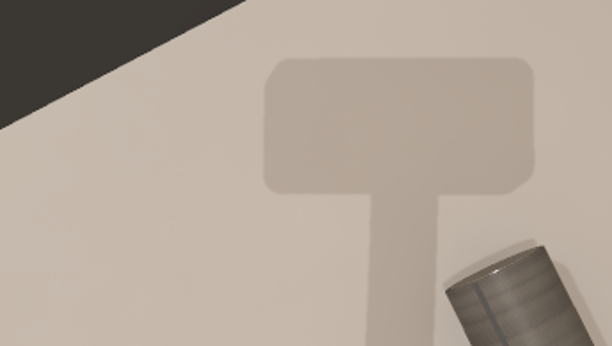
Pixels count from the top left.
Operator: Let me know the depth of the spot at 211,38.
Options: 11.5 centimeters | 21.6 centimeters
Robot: 21.6 centimeters
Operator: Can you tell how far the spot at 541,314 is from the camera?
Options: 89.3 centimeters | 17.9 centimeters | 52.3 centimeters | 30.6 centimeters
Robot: 17.9 centimeters
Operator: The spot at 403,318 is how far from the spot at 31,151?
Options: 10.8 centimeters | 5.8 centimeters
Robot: 10.8 centimeters
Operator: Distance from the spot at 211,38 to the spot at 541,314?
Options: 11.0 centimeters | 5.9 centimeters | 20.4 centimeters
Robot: 11.0 centimeters
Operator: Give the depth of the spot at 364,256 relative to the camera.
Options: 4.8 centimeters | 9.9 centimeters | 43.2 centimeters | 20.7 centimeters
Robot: 20.7 centimeters
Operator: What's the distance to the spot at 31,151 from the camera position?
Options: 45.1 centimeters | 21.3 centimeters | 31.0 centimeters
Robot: 21.3 centimeters
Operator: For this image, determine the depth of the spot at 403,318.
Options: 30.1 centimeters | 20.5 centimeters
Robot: 20.5 centimeters
